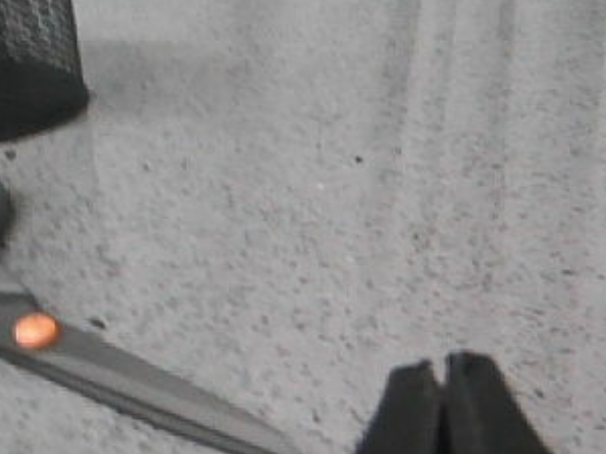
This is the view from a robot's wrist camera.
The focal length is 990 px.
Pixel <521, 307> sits 281 mm from the camera.
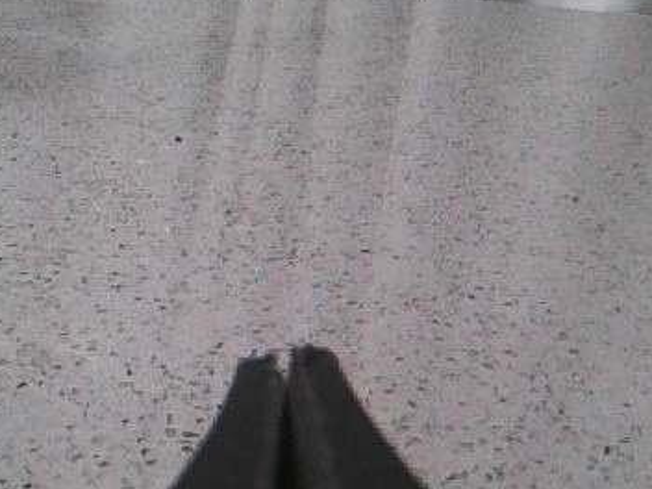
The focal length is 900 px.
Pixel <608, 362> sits 267 mm from the camera.
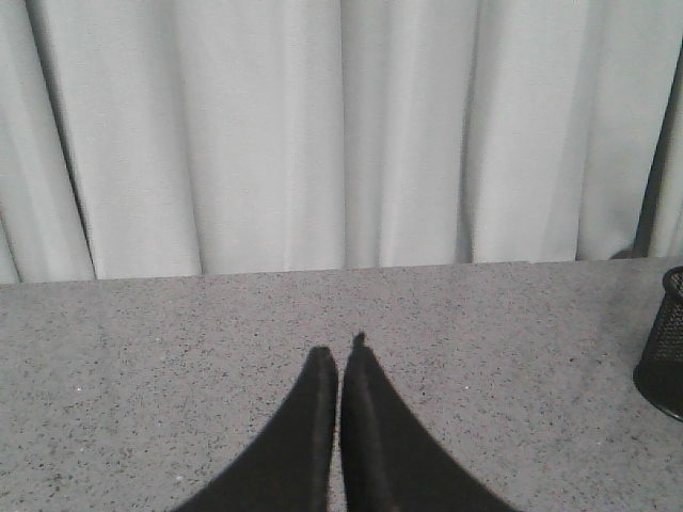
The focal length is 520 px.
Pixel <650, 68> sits 578 mm from the camera.
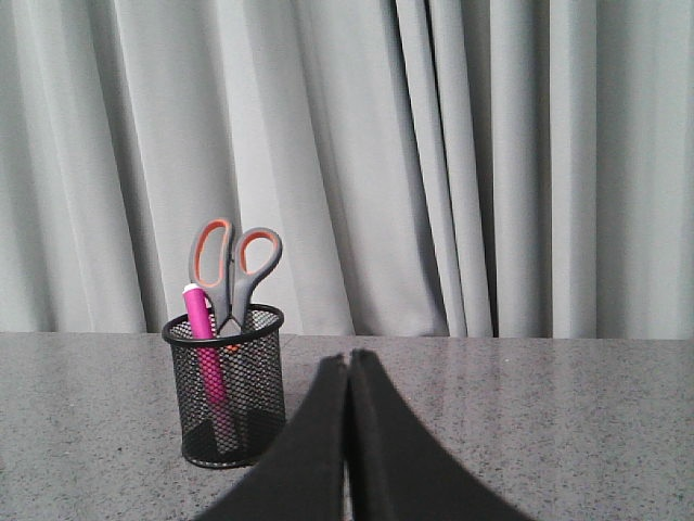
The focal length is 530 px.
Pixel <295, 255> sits 639 mm from the camera.
